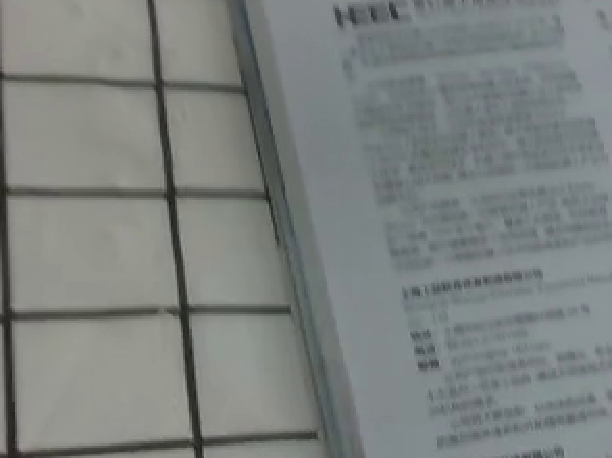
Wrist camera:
### Give me the direct distance from the surface at column 275, row 1 to the surface at column 442, row 117. Round it.
7 cm

### What is the depth value of the surface at column 442, row 117? Round it.
41 cm

### the surface at column 569, row 196 or the surface at column 234, row 419 nearer to camera
the surface at column 234, row 419

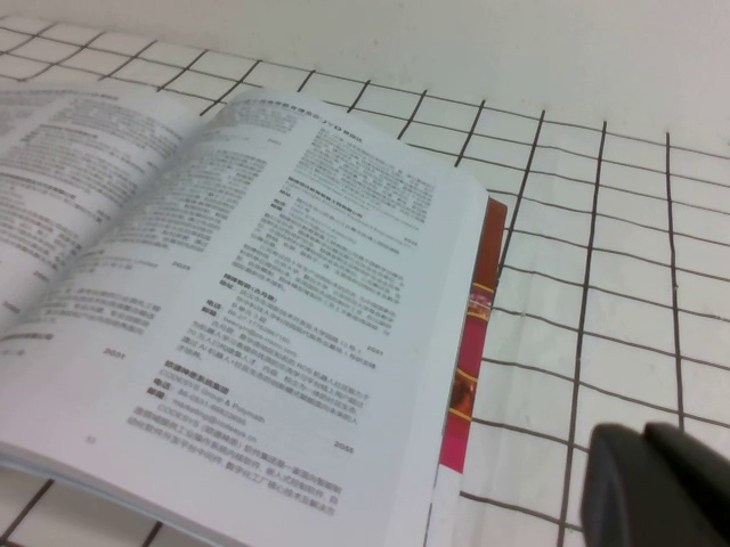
### Give me the direct distance from the surface at column 629, row 460 to the surface at column 651, row 271. Round it.
33 cm

### What is the depth value of the surface at column 651, row 271? Round it.
40 cm

### the surface at column 151, row 327 or the surface at column 629, row 460 nearer to camera
the surface at column 629, row 460

